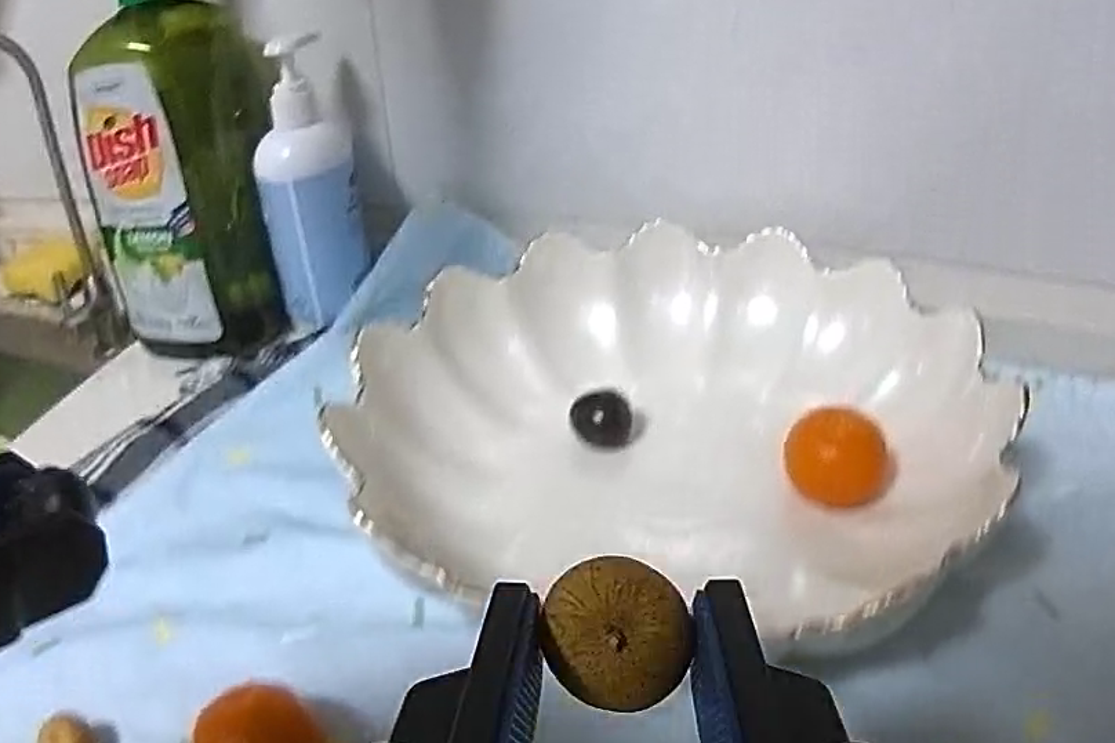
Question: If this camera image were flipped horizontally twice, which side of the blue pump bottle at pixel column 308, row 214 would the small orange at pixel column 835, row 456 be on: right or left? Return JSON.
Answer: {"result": "right"}

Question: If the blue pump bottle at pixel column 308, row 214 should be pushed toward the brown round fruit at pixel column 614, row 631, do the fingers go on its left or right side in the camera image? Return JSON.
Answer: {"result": "left"}

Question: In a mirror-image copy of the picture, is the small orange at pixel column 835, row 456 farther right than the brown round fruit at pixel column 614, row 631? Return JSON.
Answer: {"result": "no"}

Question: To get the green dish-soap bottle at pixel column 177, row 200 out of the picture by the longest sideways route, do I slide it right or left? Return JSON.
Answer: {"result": "right"}

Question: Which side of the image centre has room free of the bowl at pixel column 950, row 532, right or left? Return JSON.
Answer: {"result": "left"}

